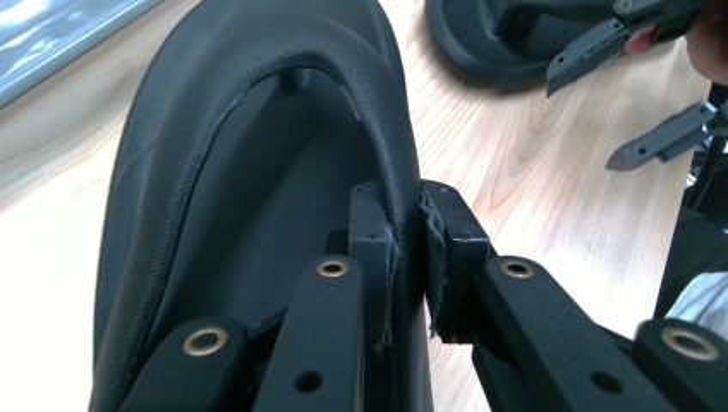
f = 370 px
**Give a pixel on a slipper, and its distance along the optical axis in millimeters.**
x=215, y=198, 136 mm

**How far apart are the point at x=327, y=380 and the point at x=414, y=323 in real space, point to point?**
47 mm

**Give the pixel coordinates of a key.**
key not found

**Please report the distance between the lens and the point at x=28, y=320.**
158 mm

